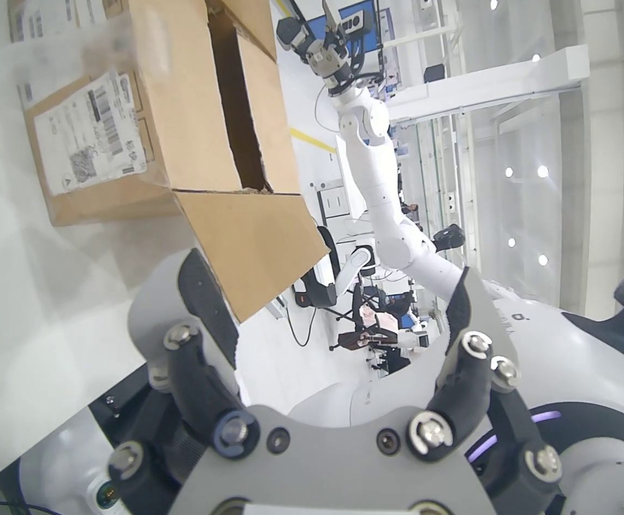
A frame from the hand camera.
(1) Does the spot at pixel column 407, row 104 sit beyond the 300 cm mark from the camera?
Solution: Yes.
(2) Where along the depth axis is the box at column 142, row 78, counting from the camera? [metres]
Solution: Estimated at 0.195 m.
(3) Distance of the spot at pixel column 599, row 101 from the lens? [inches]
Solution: It's roughly 166.5 in from the lens.
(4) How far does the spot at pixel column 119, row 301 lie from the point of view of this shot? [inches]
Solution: 12.6 in.
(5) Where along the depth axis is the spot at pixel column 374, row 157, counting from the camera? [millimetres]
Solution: The camera is 542 mm from the spot at pixel column 374, row 157.
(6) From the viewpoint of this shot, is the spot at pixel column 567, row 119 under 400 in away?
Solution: Yes.
